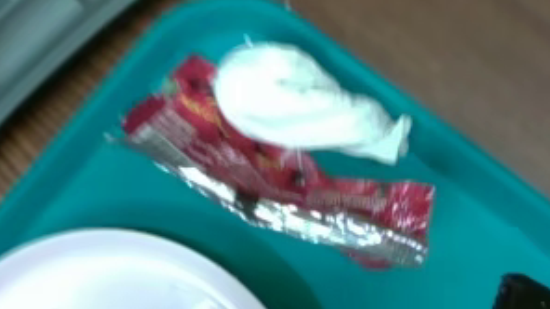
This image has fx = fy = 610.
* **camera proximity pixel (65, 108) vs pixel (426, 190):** pixel (426, 190)
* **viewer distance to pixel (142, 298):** 26.2 cm
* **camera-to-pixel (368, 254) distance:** 24.4 cm
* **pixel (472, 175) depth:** 26.6 cm
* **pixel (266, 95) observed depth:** 25.1 cm
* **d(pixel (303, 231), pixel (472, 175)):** 7.9 cm
